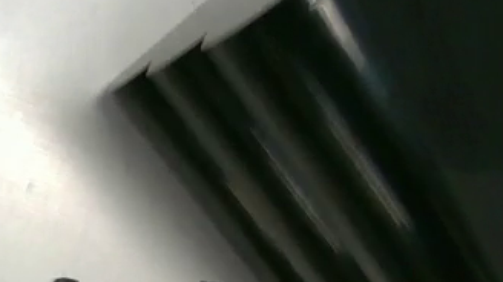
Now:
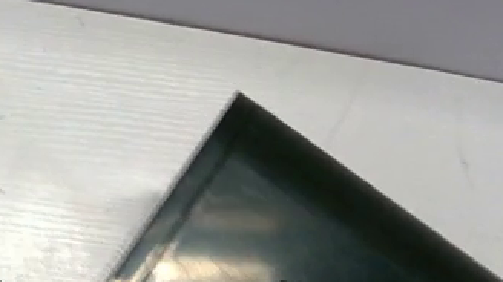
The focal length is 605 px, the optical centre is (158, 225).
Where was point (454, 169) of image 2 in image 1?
hidden
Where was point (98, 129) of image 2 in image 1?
out of view
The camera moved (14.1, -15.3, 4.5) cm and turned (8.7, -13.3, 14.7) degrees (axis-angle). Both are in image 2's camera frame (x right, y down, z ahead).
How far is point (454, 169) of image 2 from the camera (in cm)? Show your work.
In image 1: hidden, so can't triangulate
Estimated depth ≈ 41.6 cm
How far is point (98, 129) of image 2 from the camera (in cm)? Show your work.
In image 1: out of view, so can't triangulate
Estimated depth ≈ 38.0 cm
